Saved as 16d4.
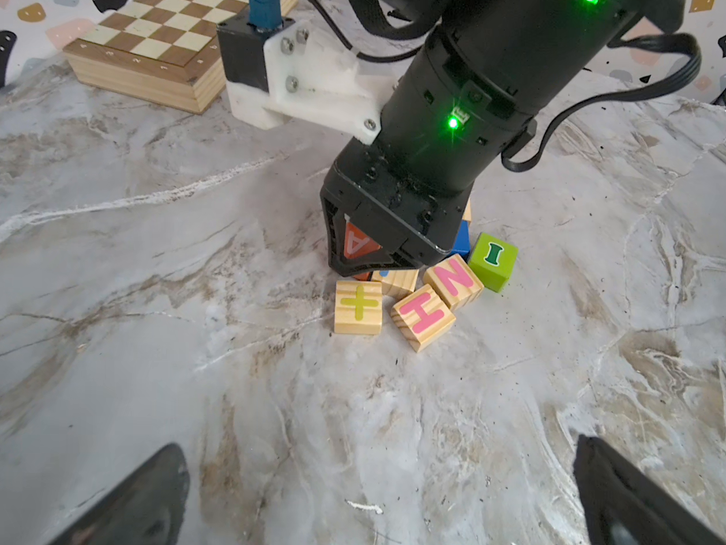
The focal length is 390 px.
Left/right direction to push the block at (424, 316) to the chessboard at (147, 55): left.
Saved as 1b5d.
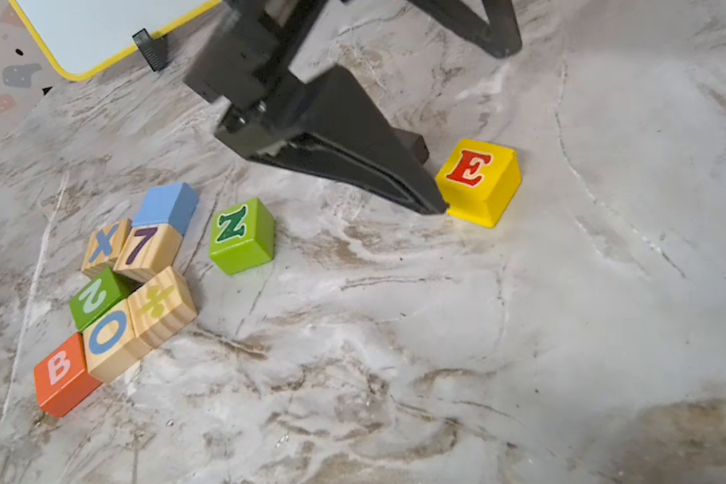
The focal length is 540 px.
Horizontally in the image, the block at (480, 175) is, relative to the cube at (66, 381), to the right.
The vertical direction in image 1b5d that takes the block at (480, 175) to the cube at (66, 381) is down.
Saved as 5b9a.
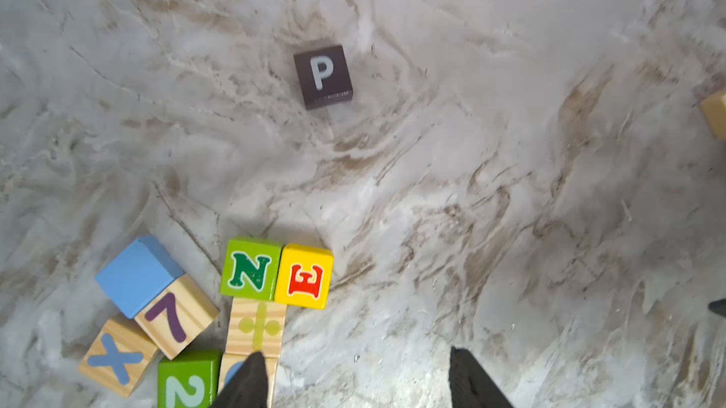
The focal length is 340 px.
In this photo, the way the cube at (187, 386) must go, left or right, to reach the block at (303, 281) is right.
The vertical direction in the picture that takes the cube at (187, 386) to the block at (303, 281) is up.
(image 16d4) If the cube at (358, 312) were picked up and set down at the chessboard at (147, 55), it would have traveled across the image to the left.
